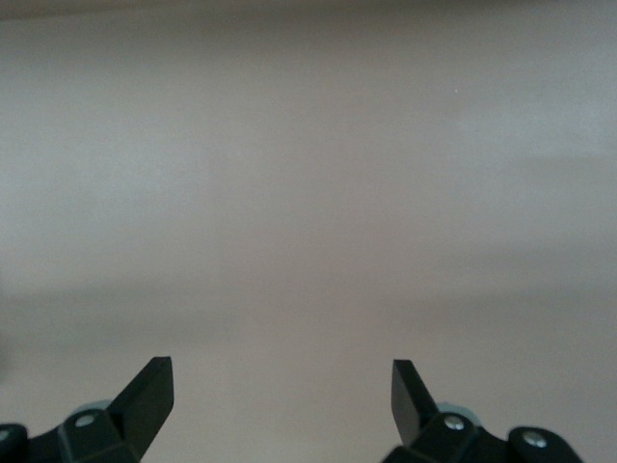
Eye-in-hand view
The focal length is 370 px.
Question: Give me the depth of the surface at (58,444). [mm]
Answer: about 97 mm

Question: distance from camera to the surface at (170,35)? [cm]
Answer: about 52.3 cm

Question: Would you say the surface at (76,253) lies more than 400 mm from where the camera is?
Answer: yes

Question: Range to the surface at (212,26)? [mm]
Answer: about 520 mm

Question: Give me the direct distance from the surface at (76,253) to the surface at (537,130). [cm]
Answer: about 69.7 cm

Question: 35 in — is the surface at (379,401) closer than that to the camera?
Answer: yes

